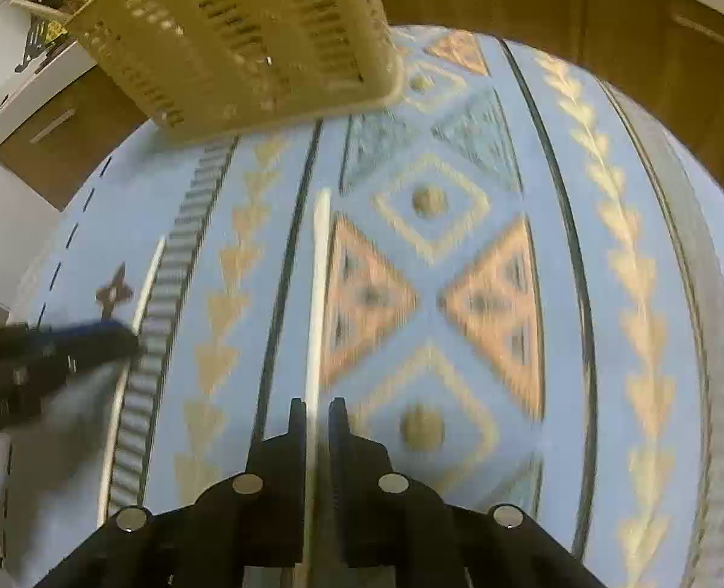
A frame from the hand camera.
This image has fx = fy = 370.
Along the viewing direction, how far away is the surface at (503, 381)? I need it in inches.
5.1 inches
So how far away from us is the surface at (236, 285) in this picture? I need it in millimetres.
176 millimetres
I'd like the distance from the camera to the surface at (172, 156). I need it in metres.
0.251 metres
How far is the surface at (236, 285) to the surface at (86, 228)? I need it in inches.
7.6 inches
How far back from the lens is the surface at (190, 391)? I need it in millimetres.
156 millimetres
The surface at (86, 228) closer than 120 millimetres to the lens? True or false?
false
